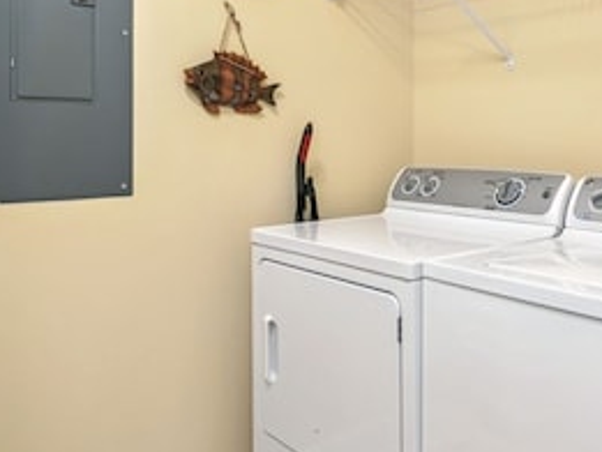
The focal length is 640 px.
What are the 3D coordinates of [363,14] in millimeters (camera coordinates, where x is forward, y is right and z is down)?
(2316, 239, -804)

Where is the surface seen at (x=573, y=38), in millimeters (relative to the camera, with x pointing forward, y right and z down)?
(1882, 871, -600)

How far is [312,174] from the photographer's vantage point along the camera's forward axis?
2.27 metres

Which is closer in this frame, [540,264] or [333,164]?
[540,264]

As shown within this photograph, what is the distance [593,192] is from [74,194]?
4.65 ft

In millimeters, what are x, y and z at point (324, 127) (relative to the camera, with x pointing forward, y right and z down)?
(2277, 91, -361)

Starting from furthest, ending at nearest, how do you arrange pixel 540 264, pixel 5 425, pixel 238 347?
pixel 238 347 → pixel 5 425 → pixel 540 264

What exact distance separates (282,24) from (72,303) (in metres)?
1.08

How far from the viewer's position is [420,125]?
2.50 metres

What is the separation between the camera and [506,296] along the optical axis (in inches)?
48.2

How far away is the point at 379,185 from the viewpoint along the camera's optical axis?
2.45 m

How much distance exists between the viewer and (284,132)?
219 centimetres

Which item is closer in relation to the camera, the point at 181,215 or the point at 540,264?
the point at 540,264

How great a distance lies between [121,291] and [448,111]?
51.3 inches

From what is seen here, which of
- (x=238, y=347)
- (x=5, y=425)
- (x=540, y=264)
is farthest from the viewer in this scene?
(x=238, y=347)

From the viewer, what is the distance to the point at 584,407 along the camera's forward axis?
1.10 meters

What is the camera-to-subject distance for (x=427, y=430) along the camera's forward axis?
144cm

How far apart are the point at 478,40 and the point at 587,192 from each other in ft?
2.66

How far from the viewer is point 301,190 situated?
2.18m

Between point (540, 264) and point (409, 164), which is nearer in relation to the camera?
point (540, 264)

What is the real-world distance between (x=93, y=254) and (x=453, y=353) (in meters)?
1.06

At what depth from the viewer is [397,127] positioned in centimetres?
249

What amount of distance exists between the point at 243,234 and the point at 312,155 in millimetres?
374
